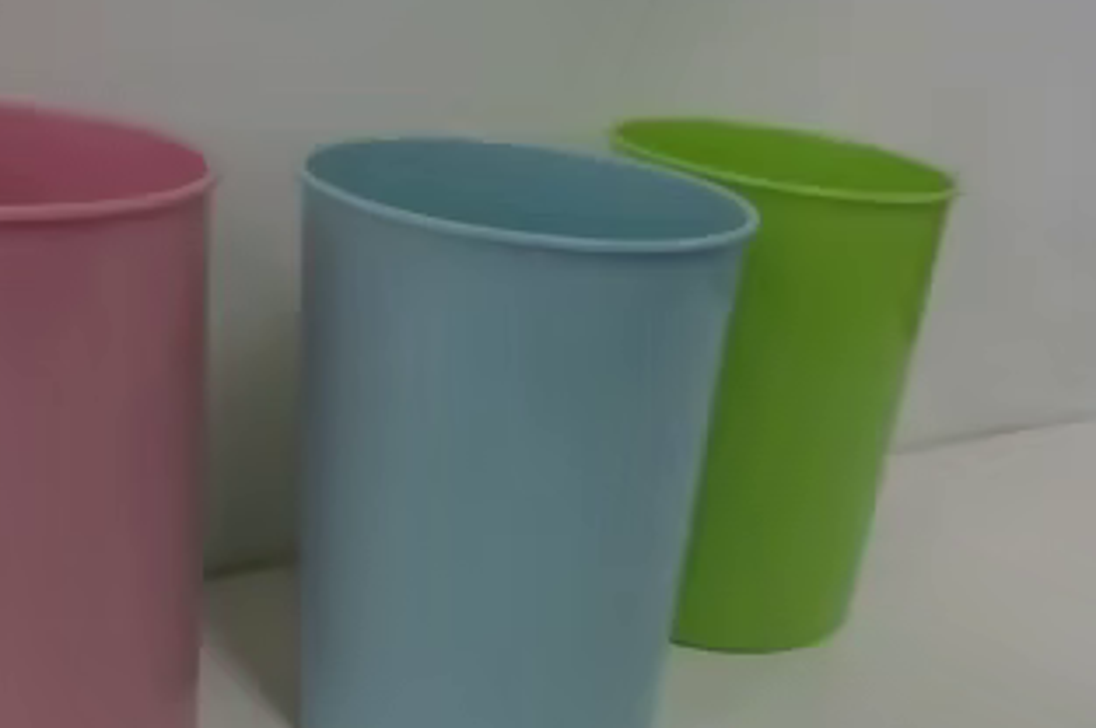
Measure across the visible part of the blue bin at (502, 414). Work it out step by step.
True span: about 14.2 cm
Edges: (302, 457), (692, 500)
Span in pixels = sqrt((692 - 302)^2 + (500 - 457)^2) = 392 px
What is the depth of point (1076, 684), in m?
0.67
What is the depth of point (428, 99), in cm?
61.2
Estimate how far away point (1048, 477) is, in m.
0.92
